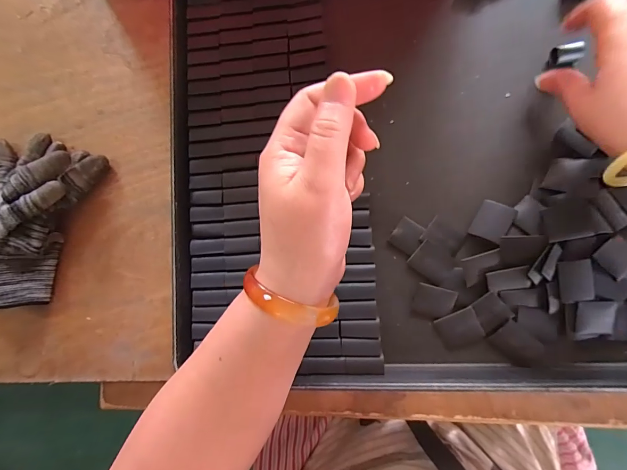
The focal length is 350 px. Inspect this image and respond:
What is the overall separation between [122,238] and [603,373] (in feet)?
1.39

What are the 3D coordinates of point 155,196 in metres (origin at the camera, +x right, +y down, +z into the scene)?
(-0.155, -0.037, 0.329)

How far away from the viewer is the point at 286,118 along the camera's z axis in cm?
19.8

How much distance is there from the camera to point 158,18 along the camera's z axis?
36.0 cm

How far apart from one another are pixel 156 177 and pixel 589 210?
36.8 centimetres

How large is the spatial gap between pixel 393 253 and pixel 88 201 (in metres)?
0.30

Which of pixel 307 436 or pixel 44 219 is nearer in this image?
pixel 44 219

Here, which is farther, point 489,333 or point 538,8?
point 538,8

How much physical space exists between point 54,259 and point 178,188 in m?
0.15

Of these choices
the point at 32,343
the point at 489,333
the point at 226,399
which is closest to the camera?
the point at 226,399

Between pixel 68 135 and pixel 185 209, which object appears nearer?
pixel 185 209

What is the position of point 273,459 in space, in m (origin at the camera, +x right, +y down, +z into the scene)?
(-0.044, 0.246, 0.366)

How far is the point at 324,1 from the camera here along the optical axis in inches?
12.71

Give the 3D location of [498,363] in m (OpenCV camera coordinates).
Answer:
(0.148, 0.104, 0.289)

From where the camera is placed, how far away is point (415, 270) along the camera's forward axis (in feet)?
0.98

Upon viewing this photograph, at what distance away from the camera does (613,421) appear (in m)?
0.30

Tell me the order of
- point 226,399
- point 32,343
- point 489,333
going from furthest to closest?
point 32,343
point 489,333
point 226,399

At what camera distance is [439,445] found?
0.34 meters

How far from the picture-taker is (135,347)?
0.31 meters

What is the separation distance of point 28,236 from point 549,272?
1.452 feet

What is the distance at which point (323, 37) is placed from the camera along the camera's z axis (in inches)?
12.60

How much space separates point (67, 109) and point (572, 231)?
18.52 inches

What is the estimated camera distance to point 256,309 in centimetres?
20.0
